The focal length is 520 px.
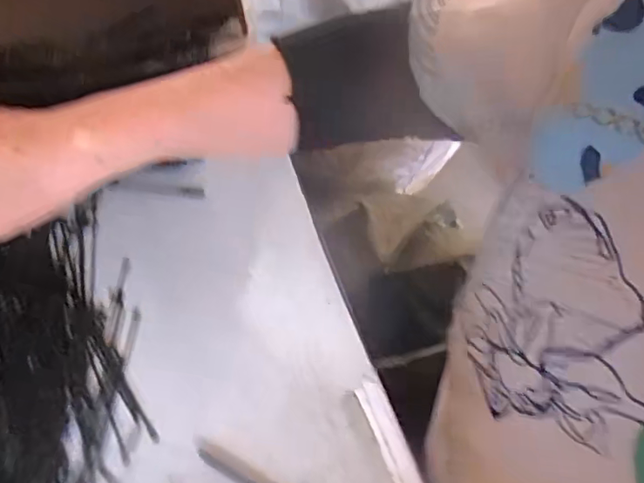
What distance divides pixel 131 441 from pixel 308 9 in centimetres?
62.1

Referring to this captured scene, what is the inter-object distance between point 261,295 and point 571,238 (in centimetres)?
16.8

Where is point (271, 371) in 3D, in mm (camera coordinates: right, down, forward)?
(-27, 67, 281)

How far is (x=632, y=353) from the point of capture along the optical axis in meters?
0.200

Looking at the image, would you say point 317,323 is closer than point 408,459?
No

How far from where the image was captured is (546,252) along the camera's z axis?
23.0cm

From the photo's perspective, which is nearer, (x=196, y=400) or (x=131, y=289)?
(x=196, y=400)

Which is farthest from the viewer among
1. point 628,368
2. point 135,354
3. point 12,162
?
point 135,354

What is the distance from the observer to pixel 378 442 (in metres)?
0.259

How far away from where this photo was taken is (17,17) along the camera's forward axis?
1.367 ft

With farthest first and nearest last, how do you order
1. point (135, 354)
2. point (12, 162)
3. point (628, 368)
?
point (135, 354), point (12, 162), point (628, 368)

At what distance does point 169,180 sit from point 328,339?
15.9 cm

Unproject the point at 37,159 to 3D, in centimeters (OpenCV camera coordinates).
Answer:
(-14.4, -4.2, 25.2)

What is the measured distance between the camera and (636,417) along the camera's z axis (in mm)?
206

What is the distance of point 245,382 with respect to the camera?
10.98 inches

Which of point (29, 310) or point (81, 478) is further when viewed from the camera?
point (29, 310)

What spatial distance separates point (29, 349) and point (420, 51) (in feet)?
0.907

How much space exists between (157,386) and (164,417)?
16 mm

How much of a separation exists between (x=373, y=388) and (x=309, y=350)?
0.125 feet

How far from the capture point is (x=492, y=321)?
0.263 metres

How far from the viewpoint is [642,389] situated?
201 millimetres

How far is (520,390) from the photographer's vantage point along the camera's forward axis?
0.246 m

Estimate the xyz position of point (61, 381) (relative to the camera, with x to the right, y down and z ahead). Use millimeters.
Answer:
(-139, 73, 279)
